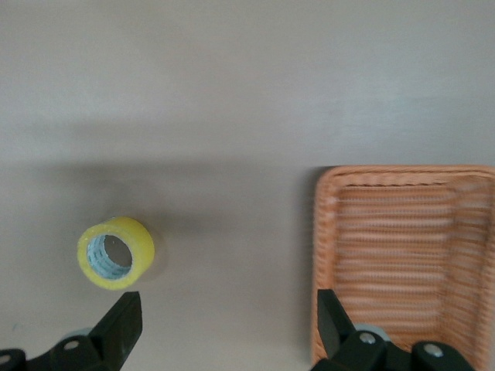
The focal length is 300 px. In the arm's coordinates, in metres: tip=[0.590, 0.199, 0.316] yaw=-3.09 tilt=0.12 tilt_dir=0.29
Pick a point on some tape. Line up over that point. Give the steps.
Tape: at (104, 272)
Going straight down, the gripper lands at: (263, 196)
Error right in the picture ~ -0.251 m
Error up in the picture ~ -0.118 m
Picture right, in the arm's axes = (cos(yaw), sin(yaw)) = (cos(-3.09), sin(-3.09)) = (-0.999, -0.052)
Picture up, in the arm's axes = (-sin(yaw), cos(yaw)) = (0.052, -0.999)
Move = error right * picture right + error up * picture up = -0.251 * (-0.999, -0.052) + (-0.118) * (0.052, -0.999) = (0.245, 0.131) m
New position = tip + move = (0.590, 0.199) + (0.245, 0.131) = (0.835, 0.330) m
Distance to move = sqrt(0.245**2 + 0.131**2) = 0.278 m
Already lined up (within 0.02 m)? 0.278 >= 0.02, so no
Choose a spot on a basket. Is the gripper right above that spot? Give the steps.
Basket: at (404, 232)
Going straight down, the gripper lands at: (263, 196)
Error right in the picture ~ 0.218 m
Error up in the picture ~ -0.055 m
Picture right, in the arm's axes = (cos(yaw), sin(yaw)) = (cos(-3.09), sin(-3.09)) = (-0.999, -0.052)
Picture up, in the arm's axes = (-sin(yaw), cos(yaw)) = (0.052, -0.999)
Move = error right * picture right + error up * picture up = 0.218 * (-0.999, -0.052) + (-0.055) * (0.052, -0.999) = (-0.221, 0.044) m
New position = tip + move = (0.590, 0.199) + (-0.221, 0.044) = (0.369, 0.243) m
Distance to move = sqrt((-0.221)**2 + 0.044**2) = 0.225 m
Lined up (within 0.02 m)? 0.225 >= 0.02, so no
